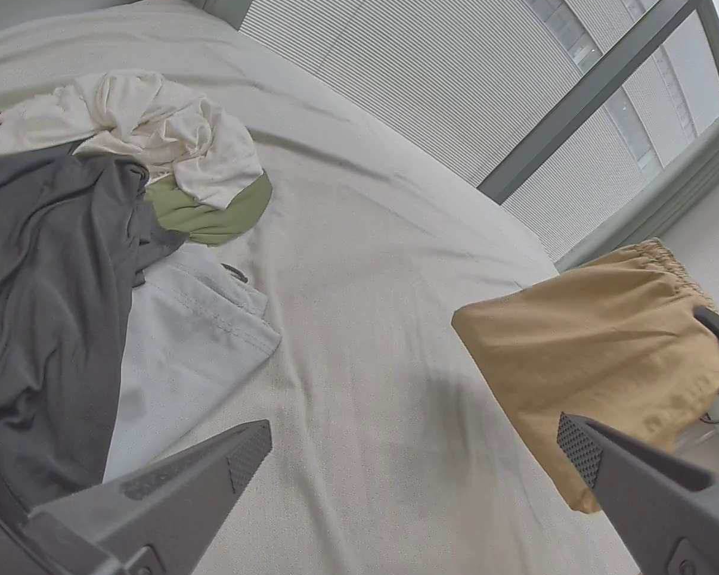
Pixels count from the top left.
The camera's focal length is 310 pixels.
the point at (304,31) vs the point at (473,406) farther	The point at (304,31)
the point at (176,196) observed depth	30.7 cm
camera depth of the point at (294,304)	34.3 cm
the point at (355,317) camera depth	38.3 cm
